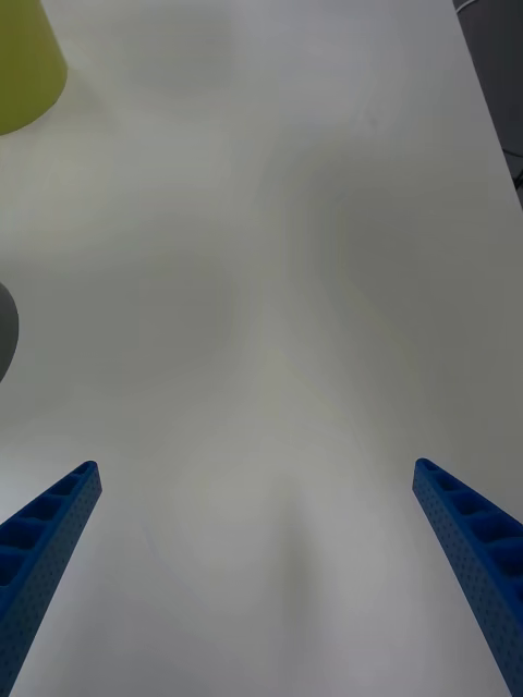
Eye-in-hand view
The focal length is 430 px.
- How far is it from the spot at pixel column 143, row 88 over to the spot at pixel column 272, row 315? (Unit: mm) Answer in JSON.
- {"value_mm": 300}
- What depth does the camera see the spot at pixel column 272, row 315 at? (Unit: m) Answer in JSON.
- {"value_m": 0.345}
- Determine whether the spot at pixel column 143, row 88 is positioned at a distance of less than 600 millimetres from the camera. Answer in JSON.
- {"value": true}
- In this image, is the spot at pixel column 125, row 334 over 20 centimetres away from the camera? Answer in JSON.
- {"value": true}
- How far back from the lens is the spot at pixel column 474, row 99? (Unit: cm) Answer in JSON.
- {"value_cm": 40.4}
